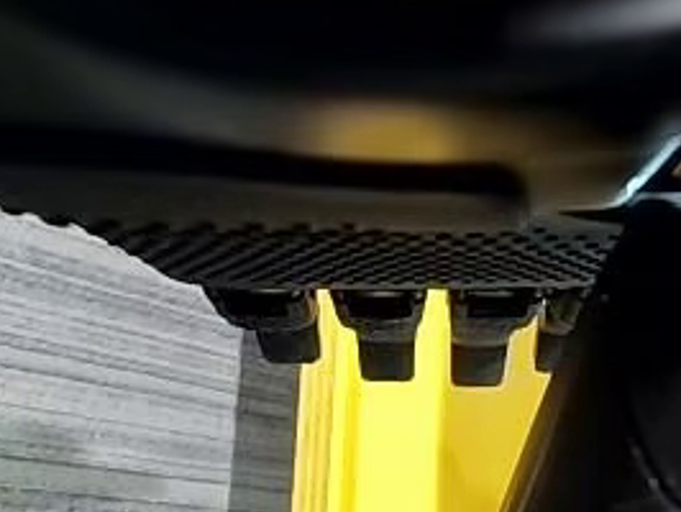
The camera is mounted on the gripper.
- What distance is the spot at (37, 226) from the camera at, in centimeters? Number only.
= 65.6
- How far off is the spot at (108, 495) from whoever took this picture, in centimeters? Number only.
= 62.3
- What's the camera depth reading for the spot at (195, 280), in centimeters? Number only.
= 9.9
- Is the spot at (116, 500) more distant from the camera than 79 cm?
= no
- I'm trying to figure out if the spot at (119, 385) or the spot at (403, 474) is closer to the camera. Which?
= spot at (403, 474)
